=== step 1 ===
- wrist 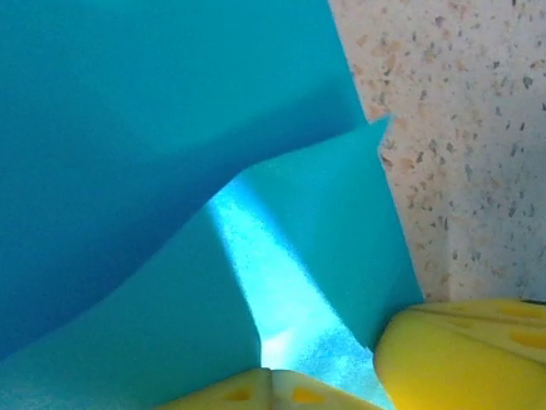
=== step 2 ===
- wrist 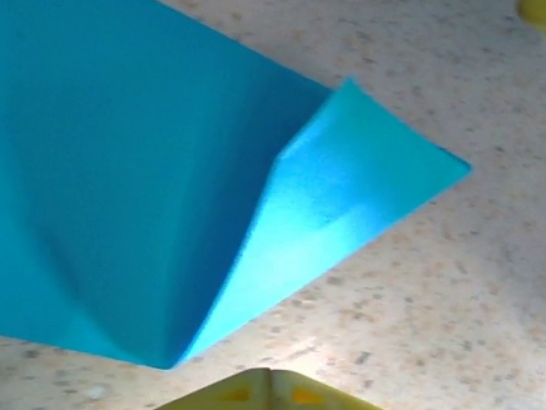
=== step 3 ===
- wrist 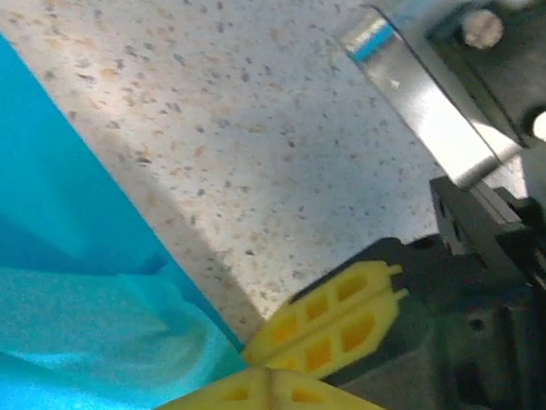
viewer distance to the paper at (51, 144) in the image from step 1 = 6.8 cm
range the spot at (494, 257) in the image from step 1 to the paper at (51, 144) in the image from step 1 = 11.4 cm
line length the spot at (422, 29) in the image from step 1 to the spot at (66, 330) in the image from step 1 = 9.3 cm
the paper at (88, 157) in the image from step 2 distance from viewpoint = 13.1 cm
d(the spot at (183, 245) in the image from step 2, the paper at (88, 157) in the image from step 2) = 3.6 cm
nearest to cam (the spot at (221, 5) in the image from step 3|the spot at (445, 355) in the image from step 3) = The spot at (445, 355) in the image from step 3
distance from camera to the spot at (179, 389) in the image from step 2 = 13.8 cm
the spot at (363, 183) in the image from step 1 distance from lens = 10.1 cm
